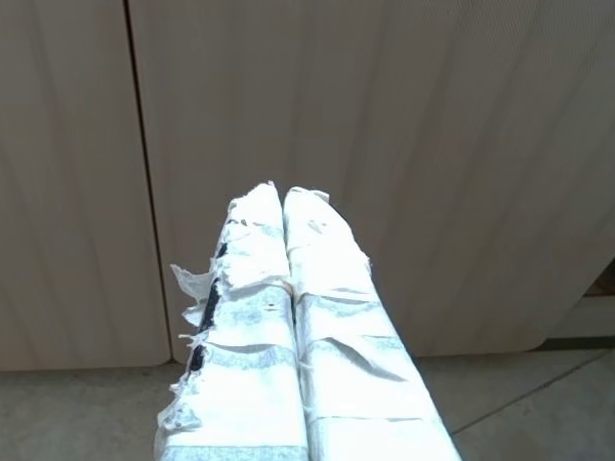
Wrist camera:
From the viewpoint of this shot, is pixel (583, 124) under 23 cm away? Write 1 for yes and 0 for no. 0
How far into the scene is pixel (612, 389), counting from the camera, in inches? I'd estimate 33.6 in.
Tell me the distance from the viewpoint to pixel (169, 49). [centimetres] It's roughly 39.9 cm from the lens.
